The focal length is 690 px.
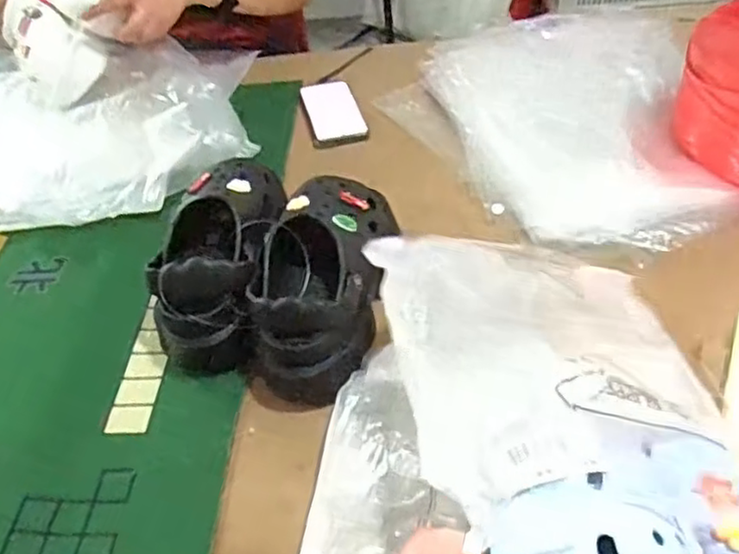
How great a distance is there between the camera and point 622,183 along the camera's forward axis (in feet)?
2.352

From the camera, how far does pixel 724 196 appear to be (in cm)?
71.6

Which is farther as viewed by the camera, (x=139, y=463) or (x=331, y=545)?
(x=139, y=463)

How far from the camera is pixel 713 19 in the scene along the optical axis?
79.0 centimetres

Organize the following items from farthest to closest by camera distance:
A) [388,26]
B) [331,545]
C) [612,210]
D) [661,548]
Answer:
[388,26] → [612,210] → [331,545] → [661,548]

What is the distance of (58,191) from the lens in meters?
0.835

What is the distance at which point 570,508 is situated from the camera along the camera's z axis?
0.346 meters

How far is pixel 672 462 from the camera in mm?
424

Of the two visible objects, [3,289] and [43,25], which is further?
[43,25]

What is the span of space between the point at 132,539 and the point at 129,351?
0.193 meters

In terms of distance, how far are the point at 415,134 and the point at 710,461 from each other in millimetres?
587

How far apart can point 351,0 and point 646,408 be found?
6.946 feet

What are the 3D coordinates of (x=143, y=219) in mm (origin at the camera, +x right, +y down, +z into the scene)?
(-264, -67, 803)

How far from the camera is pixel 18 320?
0.700 metres

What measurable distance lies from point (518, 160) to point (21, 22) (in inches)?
27.21

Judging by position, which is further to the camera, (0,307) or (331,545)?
(0,307)

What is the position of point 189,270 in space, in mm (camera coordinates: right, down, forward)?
(-159, -6, 604)

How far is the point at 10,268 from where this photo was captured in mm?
759

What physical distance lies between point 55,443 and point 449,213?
0.450 meters

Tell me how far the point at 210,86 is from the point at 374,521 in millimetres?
595

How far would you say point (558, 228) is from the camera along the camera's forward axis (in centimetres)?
73.4

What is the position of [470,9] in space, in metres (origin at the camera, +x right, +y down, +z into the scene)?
(0.305, -0.812, 2.077)

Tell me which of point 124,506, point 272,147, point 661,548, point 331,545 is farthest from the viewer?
point 272,147
